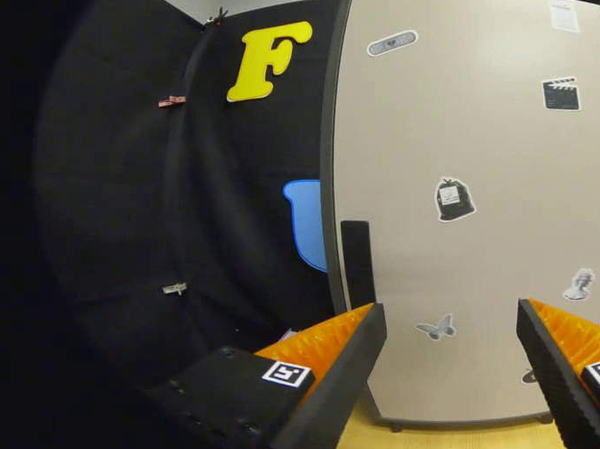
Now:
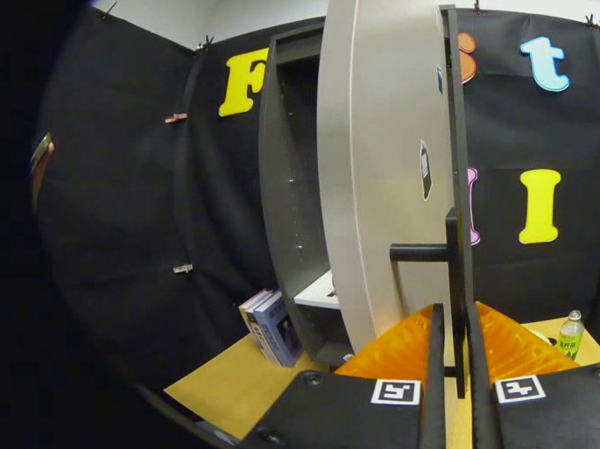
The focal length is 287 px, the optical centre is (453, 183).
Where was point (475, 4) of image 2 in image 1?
hidden
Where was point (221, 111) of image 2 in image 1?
[229, 96]
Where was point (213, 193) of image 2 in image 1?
[217, 197]
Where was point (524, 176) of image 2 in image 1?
hidden
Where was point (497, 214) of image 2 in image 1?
hidden
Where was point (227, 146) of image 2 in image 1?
[234, 139]
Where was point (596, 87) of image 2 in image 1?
out of view
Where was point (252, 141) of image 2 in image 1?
[273, 134]
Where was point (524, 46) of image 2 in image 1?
hidden
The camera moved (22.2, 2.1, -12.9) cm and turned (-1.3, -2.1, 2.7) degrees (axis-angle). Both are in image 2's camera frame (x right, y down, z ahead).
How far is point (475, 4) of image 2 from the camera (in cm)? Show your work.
Same point in image 1: hidden, so can't triangulate
Estimated depth: about 92.7 cm
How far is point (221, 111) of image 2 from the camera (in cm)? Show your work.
Same point in image 1: (229, 96)
Lens distortion: too large to triangulate
Estimated depth: about 79.9 cm
